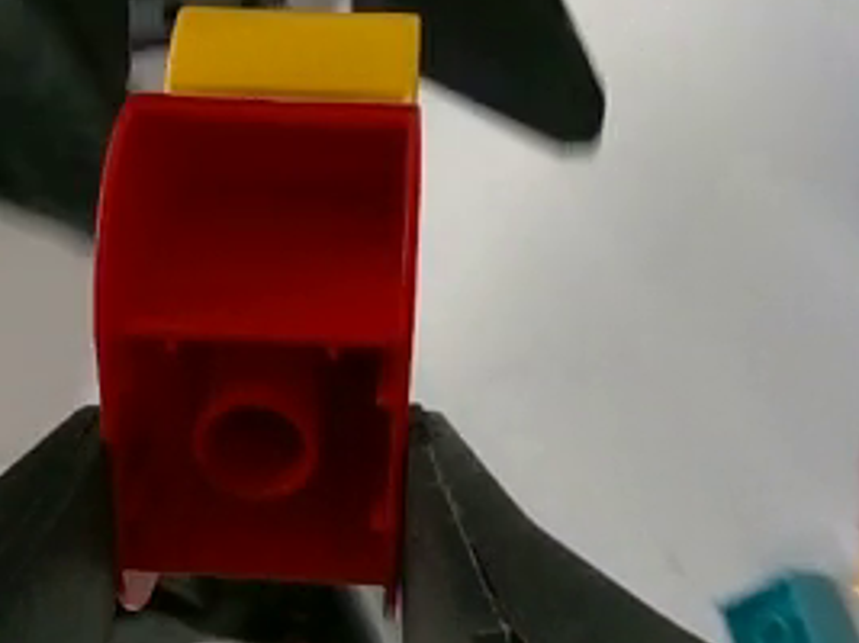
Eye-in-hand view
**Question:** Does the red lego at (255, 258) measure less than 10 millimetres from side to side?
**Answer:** No

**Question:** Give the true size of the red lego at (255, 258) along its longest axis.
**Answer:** It comes to about 53 millimetres.

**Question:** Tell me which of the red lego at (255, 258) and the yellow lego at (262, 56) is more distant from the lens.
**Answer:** the yellow lego

